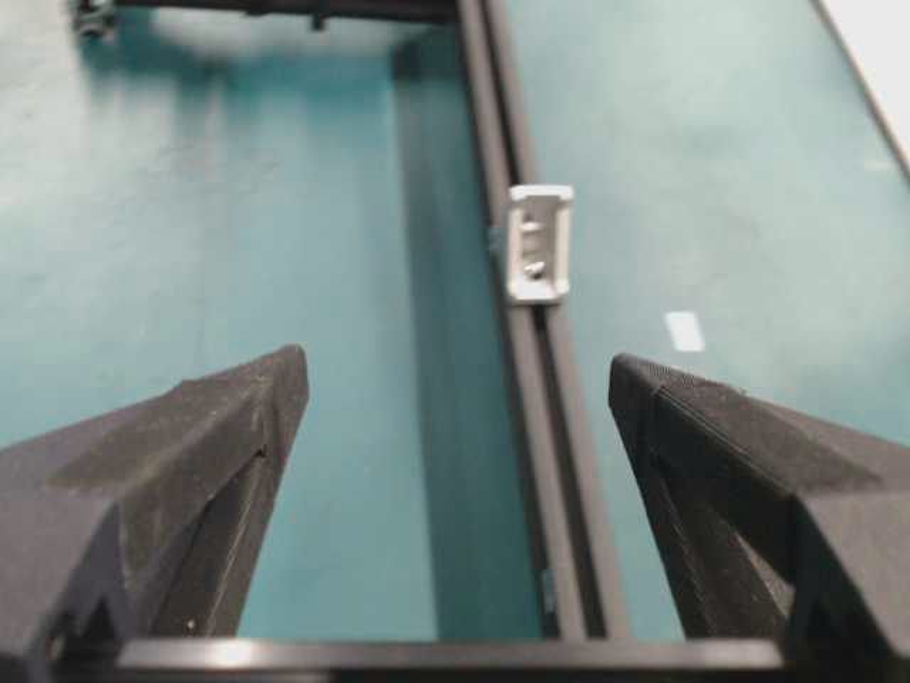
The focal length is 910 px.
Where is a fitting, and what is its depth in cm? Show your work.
Location: (539, 242)
Endpoints: (535, 304), (541, 186)
Span in pixels = sqrt((541 - 535)^2 + (304 - 186)^2) = 118 px
Real span: about 3.8 cm
Distance = focal length * real span / span in pixels = 910 * 3.8 / 118 = 29.3 cm
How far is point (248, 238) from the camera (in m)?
0.35
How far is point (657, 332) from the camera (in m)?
0.35
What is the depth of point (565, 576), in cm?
24.3
